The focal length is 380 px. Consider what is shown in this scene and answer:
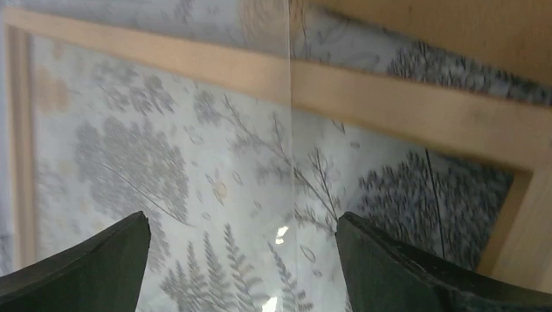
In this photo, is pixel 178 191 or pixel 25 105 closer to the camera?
pixel 178 191

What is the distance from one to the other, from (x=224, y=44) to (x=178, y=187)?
88 mm

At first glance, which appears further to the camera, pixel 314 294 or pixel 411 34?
pixel 314 294

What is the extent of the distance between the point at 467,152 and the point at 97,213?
0.277 metres

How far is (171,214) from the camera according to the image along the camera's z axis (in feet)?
0.751

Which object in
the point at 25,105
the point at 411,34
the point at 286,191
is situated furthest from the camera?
the point at 25,105

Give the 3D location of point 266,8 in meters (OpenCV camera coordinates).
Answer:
(-0.004, -0.064, 0.165)

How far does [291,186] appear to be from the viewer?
0.168 meters

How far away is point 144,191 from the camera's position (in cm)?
24.6

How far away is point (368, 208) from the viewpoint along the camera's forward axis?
5.77 inches

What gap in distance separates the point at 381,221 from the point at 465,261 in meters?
0.030

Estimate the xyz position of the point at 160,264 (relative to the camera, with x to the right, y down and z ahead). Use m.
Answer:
(-0.077, 0.073, 0.243)

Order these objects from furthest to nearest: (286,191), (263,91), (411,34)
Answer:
1. (286,191)
2. (263,91)
3. (411,34)

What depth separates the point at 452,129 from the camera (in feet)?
0.350

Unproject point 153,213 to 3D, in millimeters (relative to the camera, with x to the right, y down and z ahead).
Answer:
(-81, 38, 241)

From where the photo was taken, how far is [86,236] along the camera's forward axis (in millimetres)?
314

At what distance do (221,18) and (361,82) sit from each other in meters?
0.092

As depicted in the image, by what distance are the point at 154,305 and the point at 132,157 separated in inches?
4.16

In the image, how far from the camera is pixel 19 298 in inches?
2.45

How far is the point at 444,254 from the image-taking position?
0.131 m

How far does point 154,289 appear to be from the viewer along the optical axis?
0.253 metres

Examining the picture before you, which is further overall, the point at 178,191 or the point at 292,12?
the point at 178,191

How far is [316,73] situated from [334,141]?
0.032 m
